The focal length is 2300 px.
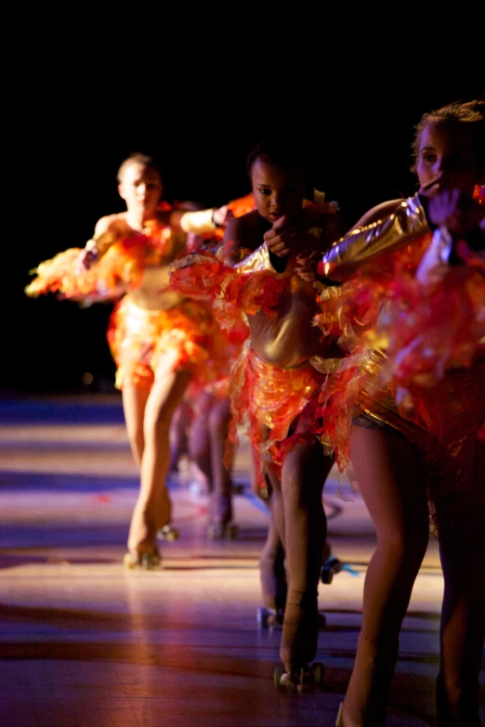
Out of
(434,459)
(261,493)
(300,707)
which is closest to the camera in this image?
(434,459)

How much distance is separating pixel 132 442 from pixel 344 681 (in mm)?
4861

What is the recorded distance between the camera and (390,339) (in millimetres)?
5238

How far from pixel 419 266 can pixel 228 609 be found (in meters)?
4.45

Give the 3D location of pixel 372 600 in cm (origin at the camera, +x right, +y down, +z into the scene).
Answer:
(34, 62, 600)

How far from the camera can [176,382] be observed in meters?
11.9

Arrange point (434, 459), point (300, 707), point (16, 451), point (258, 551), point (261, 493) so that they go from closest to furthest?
point (434, 459), point (300, 707), point (261, 493), point (258, 551), point (16, 451)

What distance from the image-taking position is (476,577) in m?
6.11

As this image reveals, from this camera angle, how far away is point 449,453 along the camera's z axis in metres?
5.98

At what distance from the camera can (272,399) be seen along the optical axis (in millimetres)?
7852

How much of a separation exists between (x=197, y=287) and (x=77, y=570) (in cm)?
435

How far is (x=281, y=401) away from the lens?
308 inches

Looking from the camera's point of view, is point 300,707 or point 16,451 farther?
point 16,451

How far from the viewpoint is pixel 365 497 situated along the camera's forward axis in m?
6.04

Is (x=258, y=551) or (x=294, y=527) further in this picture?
(x=258, y=551)

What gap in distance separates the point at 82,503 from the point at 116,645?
26.4 ft

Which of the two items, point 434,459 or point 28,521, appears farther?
point 28,521

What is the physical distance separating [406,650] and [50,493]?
9.29 meters

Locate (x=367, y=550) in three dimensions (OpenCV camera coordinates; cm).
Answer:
(69, 104, 1273)

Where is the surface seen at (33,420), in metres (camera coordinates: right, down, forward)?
(-2.91, 0.79, 32.00)

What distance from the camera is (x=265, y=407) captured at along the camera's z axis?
7.90 m

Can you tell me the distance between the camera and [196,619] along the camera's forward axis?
939cm

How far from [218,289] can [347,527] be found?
7310 mm
